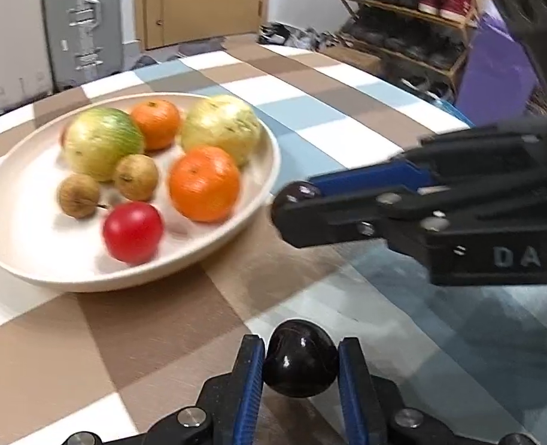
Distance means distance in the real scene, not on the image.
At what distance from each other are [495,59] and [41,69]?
6.007 ft

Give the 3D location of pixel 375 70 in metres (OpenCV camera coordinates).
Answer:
(0.434, -0.672, 1.478)

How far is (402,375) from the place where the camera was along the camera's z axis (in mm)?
143

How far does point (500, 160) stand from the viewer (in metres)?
0.138

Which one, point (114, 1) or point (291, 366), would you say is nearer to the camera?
point (291, 366)

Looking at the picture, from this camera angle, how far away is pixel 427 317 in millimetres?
167

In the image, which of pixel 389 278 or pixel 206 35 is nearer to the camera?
pixel 389 278

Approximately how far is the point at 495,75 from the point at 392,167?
4.320 feet

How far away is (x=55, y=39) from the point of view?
4.055 feet

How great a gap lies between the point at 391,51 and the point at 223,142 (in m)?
1.511

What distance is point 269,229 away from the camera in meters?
0.209

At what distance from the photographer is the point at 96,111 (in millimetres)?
203

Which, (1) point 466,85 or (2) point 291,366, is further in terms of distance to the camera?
(1) point 466,85

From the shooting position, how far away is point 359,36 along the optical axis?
4.999 ft

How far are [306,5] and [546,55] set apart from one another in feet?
7.682

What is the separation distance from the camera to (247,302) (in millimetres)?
170

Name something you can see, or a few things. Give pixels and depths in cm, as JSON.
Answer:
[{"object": "table", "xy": [30, 350], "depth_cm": 13.8}, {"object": "dark plum", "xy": [300, 366], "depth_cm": 10.9}]

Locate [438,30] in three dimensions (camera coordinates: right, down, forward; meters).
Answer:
(0.720, -0.887, 1.380)
